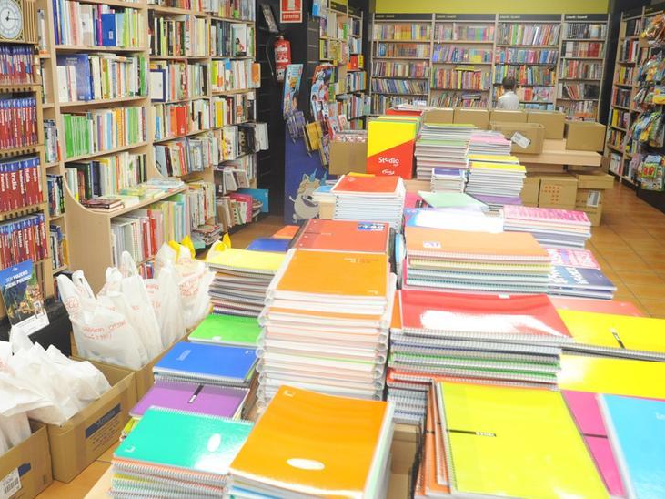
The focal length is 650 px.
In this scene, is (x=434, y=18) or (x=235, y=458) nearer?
(x=235, y=458)

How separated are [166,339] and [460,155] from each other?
1894 mm

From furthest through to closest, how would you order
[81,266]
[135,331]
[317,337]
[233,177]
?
[233,177], [81,266], [135,331], [317,337]

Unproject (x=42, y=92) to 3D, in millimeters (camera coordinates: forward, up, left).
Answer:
(3627, 913, 1689)

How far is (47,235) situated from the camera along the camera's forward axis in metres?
3.56

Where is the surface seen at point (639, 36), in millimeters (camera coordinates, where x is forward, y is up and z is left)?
(9859, 3103, -4446)

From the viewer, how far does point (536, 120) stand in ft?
22.8

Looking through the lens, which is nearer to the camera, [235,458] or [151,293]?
[235,458]

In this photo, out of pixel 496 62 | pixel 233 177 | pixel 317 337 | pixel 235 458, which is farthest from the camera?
pixel 496 62

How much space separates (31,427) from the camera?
8.25 feet

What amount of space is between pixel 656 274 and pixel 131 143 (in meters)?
4.62

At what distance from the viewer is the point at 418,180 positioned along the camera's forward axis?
12.3 feet

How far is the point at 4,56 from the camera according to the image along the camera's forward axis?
10.3ft

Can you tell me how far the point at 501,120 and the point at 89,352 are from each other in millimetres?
5183

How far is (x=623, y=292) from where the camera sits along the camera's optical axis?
212 inches

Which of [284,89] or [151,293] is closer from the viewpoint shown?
[151,293]

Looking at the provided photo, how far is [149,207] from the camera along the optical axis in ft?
16.1

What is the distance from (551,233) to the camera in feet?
8.16

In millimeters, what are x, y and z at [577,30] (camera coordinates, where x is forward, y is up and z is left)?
(11214, 3664, -4065)

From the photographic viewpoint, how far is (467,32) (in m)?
11.5

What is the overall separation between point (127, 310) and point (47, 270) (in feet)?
3.64

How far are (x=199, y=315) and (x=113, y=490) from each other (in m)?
2.01

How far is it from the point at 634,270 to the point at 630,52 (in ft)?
18.5
